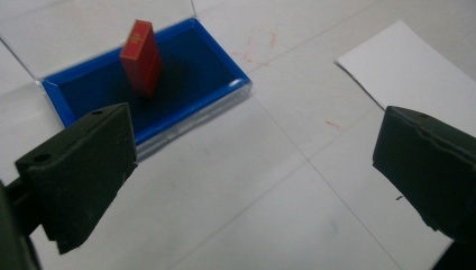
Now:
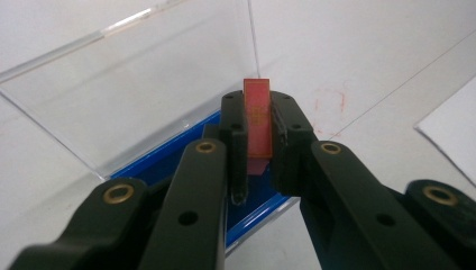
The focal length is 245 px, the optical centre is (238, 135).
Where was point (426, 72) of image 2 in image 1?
[348, 21]
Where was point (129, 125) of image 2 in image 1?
[72, 49]
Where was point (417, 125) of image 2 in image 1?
[336, 60]
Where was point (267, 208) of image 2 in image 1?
[191, 109]
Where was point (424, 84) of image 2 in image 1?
[346, 31]
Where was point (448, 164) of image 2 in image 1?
[360, 90]
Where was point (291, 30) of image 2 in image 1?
out of view
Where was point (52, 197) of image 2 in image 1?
out of view
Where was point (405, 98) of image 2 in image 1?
[328, 40]
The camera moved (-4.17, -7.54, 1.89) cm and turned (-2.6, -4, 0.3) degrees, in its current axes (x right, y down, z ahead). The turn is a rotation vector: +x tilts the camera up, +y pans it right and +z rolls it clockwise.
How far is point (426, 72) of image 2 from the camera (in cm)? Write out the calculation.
In image 1: (348, 21)
Lens distortion: small
Without the rotation = (348, 21) rotated by (2.6, 4, -0.3) degrees = (371, 2)
Shift in y = 2 − 72 = -70 px
Pixels from centre = 2 − 135 = -133 px
Depth = (focal length × move down − pixels from centre × move ahead) ÷ shift = (245 × (-7.54) − (-133) × 1.89) ÷ (-70) = (-1847.3 − (-251.37)) ÷ (-70) = -1595.93 ÷ (-70) = 22.8 cm
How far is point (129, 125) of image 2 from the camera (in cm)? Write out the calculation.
In image 1: (72, 49)
Lens distortion: small
Without the rotation = (72, 49) rotated by (2.6, 4, -0.3) degrees = (93, 41)
Shift in y = 41 − 125 = -84 px
Pixels from centre = 41 − 135 = -94 px
Depth = (focal length × move down − pixels from centre × move ahead) ÷ shift = (245 × (-7.54) − (-94) × 1.89) ÷ (-84) = (-1847.3 − (-177.66)) ÷ (-84) = -1669.64 ÷ (-84) = 19.9 cm
